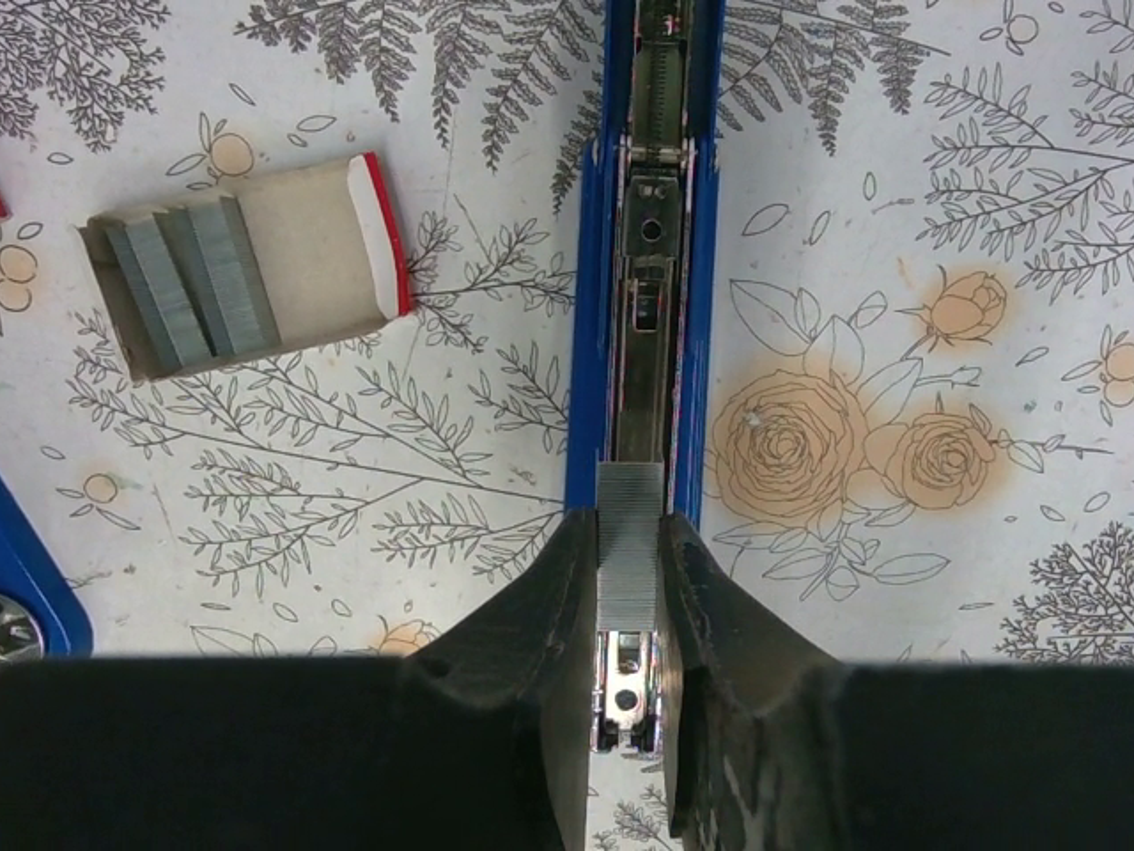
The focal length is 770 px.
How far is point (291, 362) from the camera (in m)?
0.192
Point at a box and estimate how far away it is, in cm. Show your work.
Pixel: (319, 217)
Endpoints: (105, 302), (397, 236)
Apparent size = sqrt((397 - 105)**2 + (302 - 236)**2) = 299 px
Real size ~ 6.7 cm
Distance from the camera = focal length * real size / apparent size = 770 * 6.7 / 299 = 17.3 cm
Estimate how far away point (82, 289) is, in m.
0.188
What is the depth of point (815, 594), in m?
0.208
